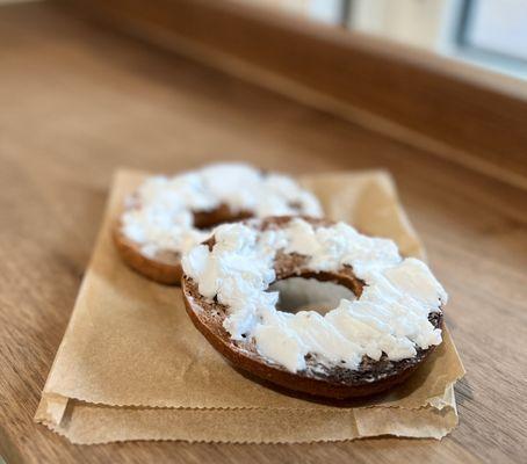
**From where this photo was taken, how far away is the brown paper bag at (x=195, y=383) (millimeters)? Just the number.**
441

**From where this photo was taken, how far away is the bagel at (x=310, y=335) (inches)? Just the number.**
16.8

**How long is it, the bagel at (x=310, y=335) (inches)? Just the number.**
4.2

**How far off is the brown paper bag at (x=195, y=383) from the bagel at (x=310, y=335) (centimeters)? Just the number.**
5.2

